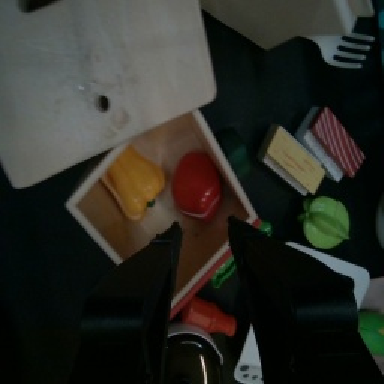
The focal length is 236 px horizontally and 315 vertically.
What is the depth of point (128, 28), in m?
0.150
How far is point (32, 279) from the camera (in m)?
0.278
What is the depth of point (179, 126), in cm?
26.2
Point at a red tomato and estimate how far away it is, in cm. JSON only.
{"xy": [195, 185], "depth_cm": 23.6}
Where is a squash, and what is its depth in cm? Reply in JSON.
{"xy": [135, 182], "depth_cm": 23.0}
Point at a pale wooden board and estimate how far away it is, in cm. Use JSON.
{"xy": [90, 67], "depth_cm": 15.0}
